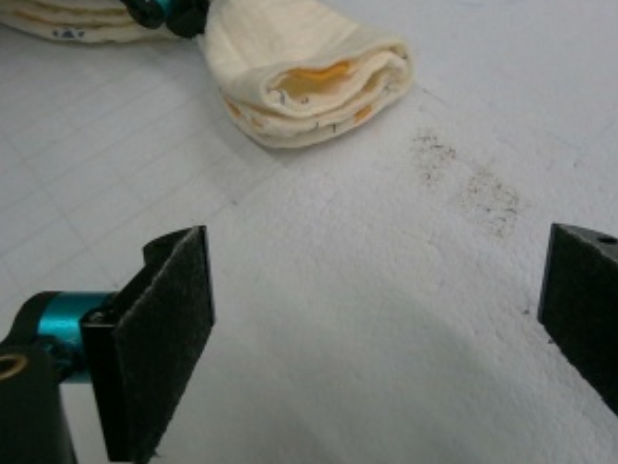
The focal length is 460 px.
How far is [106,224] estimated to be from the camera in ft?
0.542

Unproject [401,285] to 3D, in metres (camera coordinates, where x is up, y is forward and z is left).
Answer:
(-0.017, 0.140, -0.029)

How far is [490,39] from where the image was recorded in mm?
207

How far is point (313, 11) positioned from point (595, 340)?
162 mm

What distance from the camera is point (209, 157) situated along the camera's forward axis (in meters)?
0.180

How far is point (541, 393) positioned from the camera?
118 mm

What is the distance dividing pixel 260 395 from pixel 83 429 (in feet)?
0.158

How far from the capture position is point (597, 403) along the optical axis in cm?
11.5

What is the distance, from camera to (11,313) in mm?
149

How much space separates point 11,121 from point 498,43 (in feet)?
0.717

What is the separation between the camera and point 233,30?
0.183 m

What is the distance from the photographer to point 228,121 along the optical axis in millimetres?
191

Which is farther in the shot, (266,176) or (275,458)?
(266,176)

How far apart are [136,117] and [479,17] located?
0.166 m

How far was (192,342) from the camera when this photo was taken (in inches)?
3.54

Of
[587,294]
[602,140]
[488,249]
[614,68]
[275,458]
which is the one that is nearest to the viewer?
[587,294]

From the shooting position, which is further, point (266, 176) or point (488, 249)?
point (266, 176)

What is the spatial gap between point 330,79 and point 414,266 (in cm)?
7.4

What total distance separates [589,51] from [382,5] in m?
0.099

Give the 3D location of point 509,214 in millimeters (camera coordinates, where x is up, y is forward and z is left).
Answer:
(6, 152, -68)

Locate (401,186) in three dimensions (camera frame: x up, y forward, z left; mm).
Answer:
(16, 163, -33)

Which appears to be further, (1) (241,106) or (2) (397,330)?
(1) (241,106)

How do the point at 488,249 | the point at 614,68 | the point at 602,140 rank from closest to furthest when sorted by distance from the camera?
the point at 488,249 < the point at 602,140 < the point at 614,68
